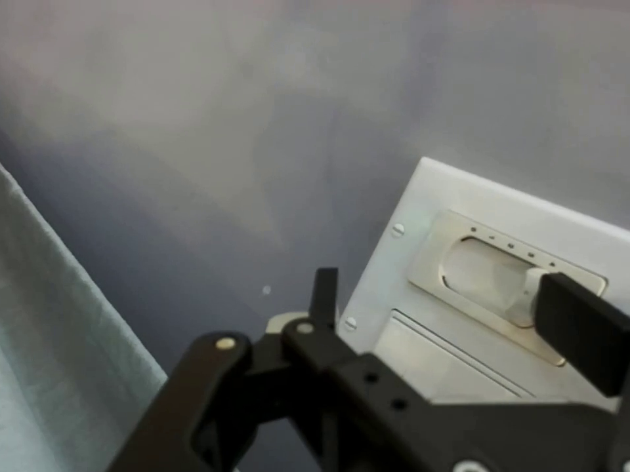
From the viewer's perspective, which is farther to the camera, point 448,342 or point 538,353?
point 448,342

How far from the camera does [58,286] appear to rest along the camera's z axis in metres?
0.297

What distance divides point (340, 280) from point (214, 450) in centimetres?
14.5

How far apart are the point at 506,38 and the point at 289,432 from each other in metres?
0.200

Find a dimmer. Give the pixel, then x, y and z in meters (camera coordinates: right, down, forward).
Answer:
[480,269], at (0.064, 0.013, 0.182)

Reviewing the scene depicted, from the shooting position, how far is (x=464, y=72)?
0.210 meters

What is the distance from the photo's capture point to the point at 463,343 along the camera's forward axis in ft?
0.583

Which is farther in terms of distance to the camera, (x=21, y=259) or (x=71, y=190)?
(x=71, y=190)

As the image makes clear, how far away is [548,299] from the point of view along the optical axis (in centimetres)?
15.1

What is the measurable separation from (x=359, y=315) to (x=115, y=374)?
127 millimetres

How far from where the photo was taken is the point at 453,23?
0.219 metres

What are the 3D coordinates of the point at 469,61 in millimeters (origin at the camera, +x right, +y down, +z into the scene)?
(69, -78, 210)

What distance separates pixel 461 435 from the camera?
75 millimetres

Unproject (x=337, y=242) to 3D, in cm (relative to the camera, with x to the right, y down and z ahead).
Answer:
(1.1, 0.3, 23.7)

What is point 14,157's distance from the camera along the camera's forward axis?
52.0 cm

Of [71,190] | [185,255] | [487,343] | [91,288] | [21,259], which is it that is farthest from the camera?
[71,190]

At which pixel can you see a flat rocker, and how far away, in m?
(440, 360), 0.182 m

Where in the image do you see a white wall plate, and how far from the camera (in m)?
(531, 220), 0.174 m

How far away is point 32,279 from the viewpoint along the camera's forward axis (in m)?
0.329

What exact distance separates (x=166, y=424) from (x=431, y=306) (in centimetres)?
12.5
